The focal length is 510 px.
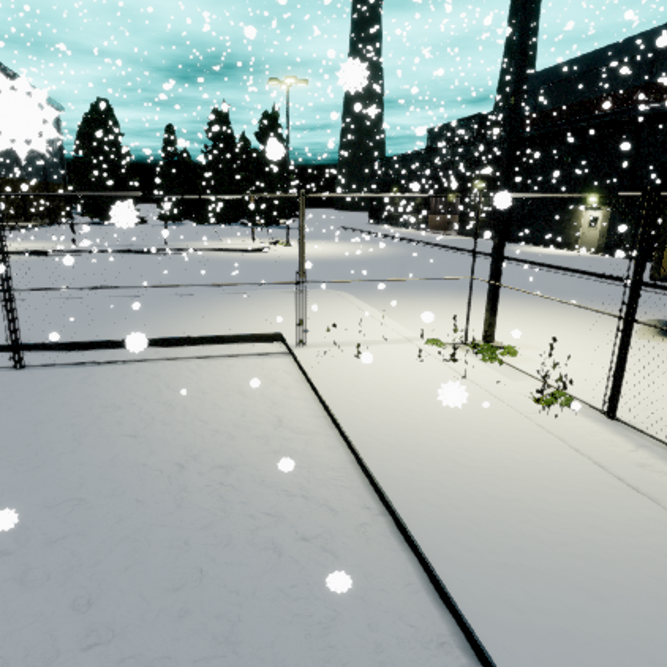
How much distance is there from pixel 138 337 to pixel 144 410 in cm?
337

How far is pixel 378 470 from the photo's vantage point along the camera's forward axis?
17.8 ft

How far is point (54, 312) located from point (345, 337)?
25.1ft

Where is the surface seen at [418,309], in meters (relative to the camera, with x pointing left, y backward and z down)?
(-2.42, -15.12, -0.69)

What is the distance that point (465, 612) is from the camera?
3.58 m

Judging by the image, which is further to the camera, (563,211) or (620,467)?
(563,211)

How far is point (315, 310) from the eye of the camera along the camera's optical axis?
40.5ft

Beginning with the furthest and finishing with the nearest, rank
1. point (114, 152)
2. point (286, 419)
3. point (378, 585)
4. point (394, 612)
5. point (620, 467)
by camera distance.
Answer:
point (114, 152), point (286, 419), point (620, 467), point (378, 585), point (394, 612)

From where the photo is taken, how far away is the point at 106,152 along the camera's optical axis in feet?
200

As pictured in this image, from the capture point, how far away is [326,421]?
6.96 meters

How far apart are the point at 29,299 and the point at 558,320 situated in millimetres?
14812

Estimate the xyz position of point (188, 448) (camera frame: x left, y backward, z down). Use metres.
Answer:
(1.79, -6.05, 1.41)

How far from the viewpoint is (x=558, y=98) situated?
33301 mm

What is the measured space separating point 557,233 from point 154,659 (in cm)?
3526

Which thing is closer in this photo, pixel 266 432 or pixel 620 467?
pixel 620 467

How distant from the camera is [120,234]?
42898 mm

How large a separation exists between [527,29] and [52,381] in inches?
405

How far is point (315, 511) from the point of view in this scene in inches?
193

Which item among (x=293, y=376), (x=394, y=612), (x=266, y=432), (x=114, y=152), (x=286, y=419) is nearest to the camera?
(x=394, y=612)

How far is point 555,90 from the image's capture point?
33544mm

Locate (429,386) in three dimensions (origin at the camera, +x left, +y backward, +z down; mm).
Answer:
(-1458, -8013, 839)

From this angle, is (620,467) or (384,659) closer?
(384,659)

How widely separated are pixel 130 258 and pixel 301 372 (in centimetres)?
2114
